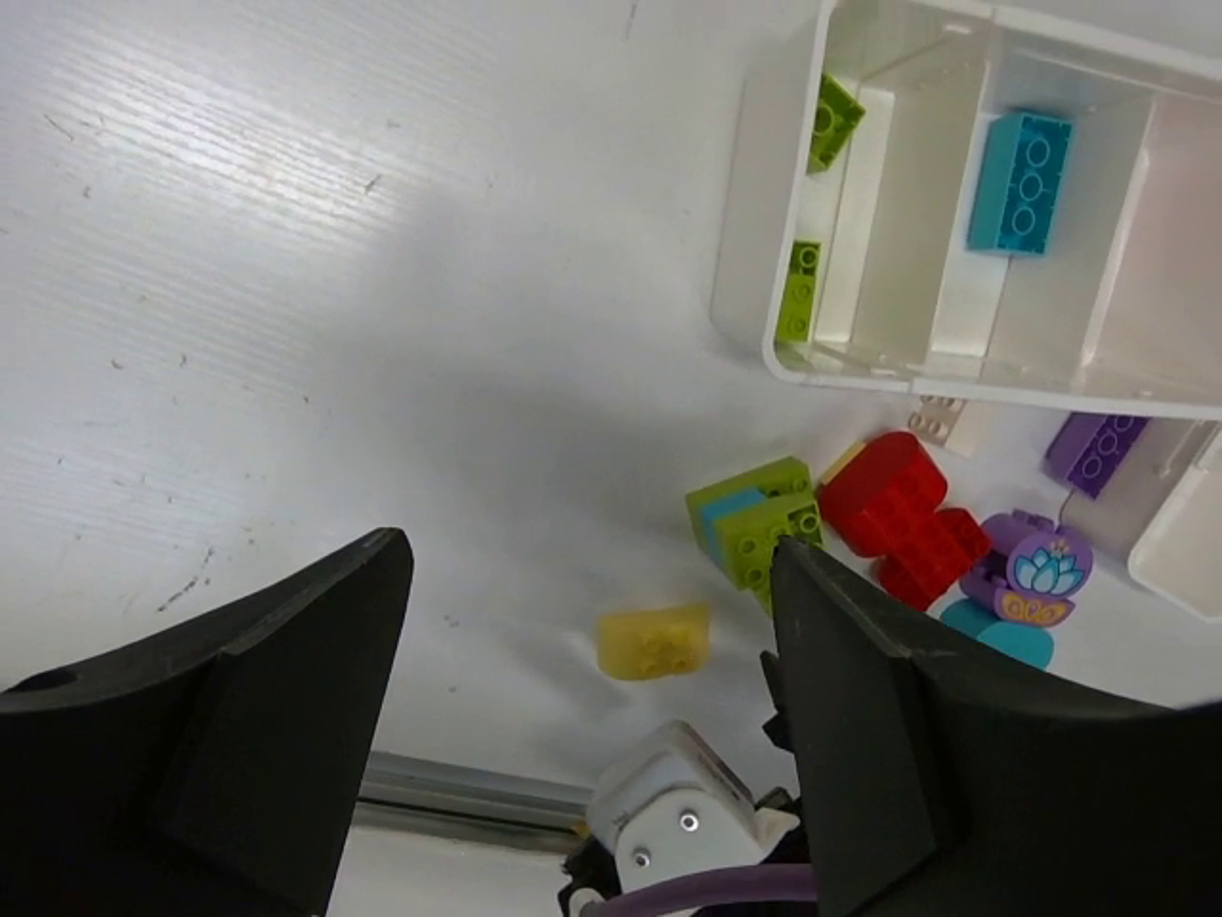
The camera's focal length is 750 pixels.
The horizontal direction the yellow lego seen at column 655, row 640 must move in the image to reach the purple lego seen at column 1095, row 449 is right.
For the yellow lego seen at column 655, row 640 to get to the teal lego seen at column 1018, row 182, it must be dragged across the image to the right.
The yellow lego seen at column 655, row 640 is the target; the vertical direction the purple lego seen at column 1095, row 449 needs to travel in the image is down.
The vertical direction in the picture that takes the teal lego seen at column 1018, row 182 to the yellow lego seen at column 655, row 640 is down.
